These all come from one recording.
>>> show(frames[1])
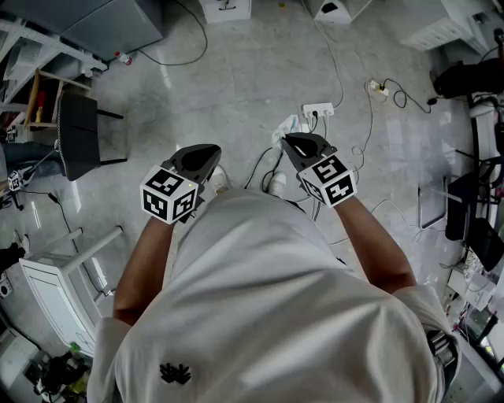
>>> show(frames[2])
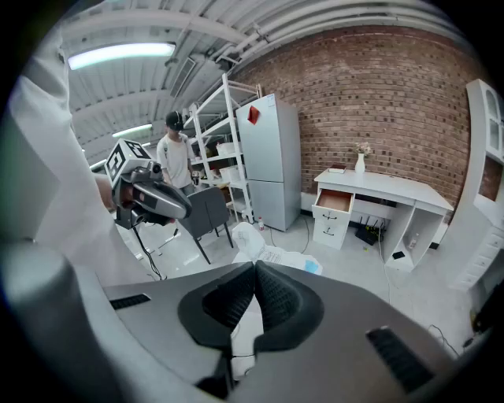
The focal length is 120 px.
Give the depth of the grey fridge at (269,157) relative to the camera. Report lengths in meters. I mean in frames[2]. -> 1.31
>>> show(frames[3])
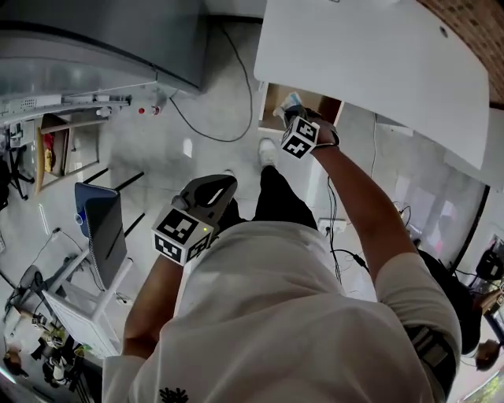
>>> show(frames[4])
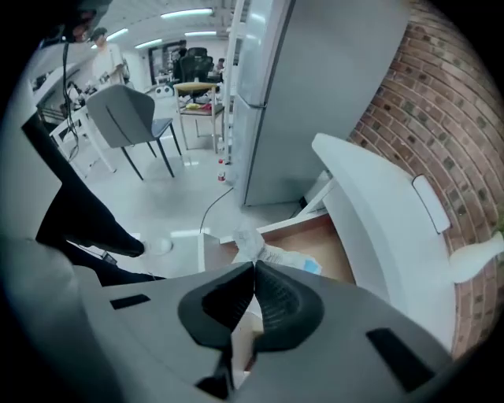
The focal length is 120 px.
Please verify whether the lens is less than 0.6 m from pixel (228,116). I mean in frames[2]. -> no
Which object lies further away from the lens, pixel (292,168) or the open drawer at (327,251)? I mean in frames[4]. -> pixel (292,168)
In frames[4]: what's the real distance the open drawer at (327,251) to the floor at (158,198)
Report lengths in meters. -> 1.25
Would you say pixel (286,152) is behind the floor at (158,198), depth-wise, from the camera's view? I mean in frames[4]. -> no
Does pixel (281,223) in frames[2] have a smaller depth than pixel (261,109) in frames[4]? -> no
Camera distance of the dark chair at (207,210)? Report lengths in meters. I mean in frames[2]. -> 1.06
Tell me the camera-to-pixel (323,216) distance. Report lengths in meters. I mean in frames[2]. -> 1.02
